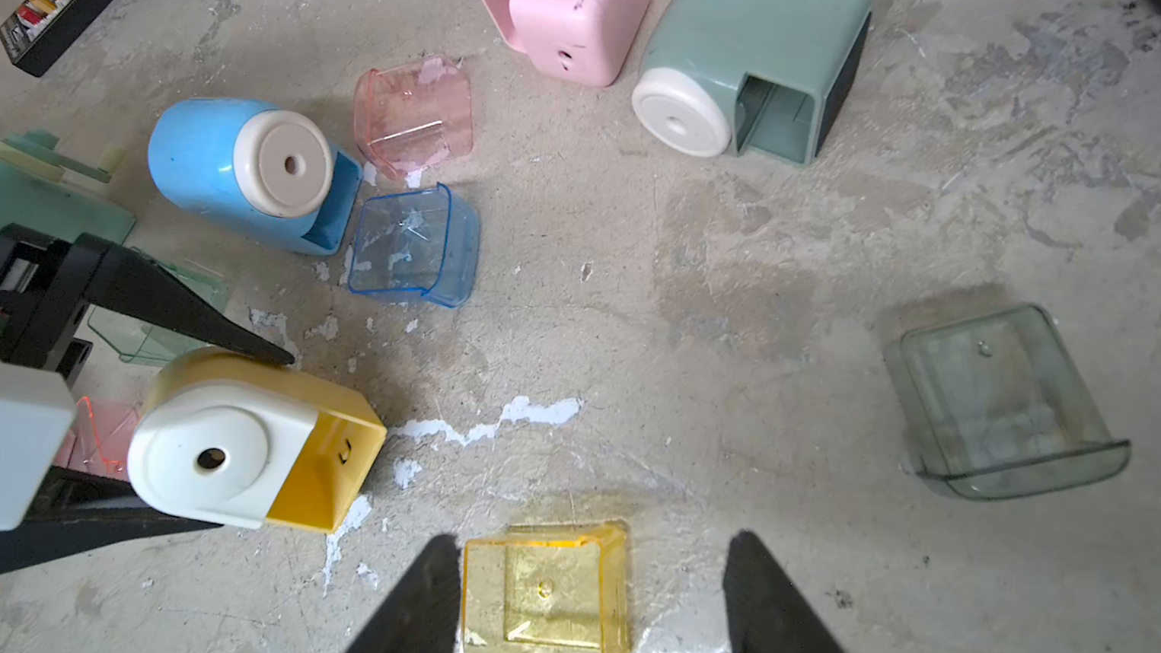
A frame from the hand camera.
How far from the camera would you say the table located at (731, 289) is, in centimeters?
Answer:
About 23.5 cm
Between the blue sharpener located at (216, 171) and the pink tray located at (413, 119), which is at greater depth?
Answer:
The pink tray
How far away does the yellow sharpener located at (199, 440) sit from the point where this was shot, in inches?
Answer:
About 7.2 in
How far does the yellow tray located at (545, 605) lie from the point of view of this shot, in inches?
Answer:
About 8.6 in
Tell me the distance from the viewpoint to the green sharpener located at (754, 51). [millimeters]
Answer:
About 201 mm
